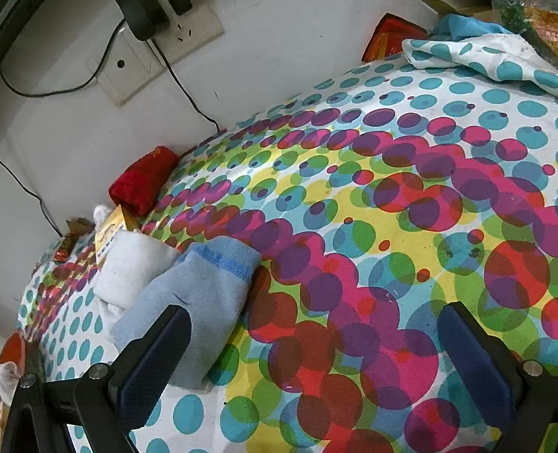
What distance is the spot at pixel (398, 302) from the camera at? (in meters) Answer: 0.123 meters
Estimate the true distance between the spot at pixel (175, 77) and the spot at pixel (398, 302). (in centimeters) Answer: 34.4 centimeters
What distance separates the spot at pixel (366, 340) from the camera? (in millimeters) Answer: 120 millimeters
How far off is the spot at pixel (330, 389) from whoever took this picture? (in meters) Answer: 0.113 meters
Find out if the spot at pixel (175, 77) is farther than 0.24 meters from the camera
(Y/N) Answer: Y
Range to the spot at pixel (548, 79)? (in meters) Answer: 0.131 meters
